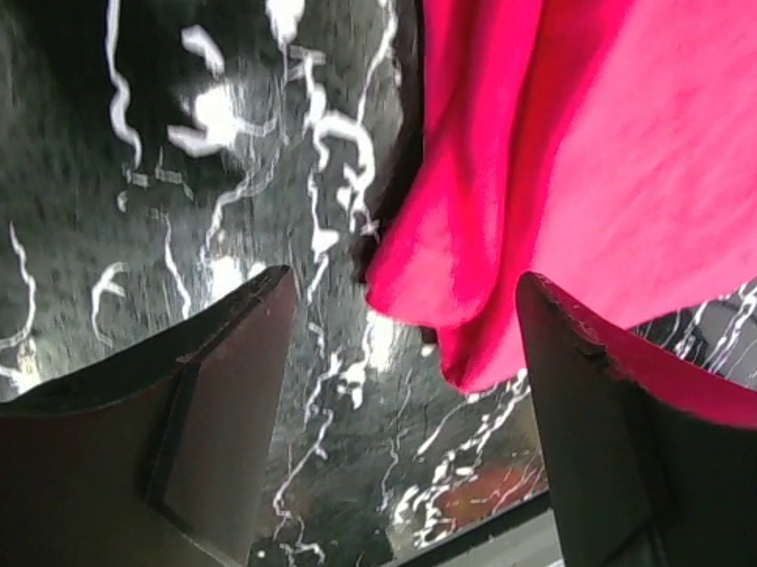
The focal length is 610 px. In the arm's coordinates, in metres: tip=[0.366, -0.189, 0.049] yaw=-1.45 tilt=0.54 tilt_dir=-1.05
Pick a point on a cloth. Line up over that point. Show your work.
Cloth: pixel (668, 5)
Going straight down, the gripper lands at: (346, 205)
Error right in the image ≈ 0.083 m
Error up in the image ≈ 0.052 m
Image right, in the arm's axes = (cos(yaw), sin(yaw)) = (cos(-1.45), sin(-1.45)) = (0.121, -0.993)
Image up, in the arm's axes = (-sin(yaw), cos(yaw)) = (0.993, 0.121)
Move = error right × image right + error up × image up = 0.083 × (0.121, -0.993) + 0.052 × (0.993, 0.121) = (0.062, -0.076) m
Target = tip + move = (0.366, -0.189) + (0.062, -0.076) = (0.428, -0.265) m
Distance to move = √(0.062² + (-0.076)²) = 0.098 m
Lined up to begin with (within 0.02 m)? 0.098 ≥ 0.02, so no
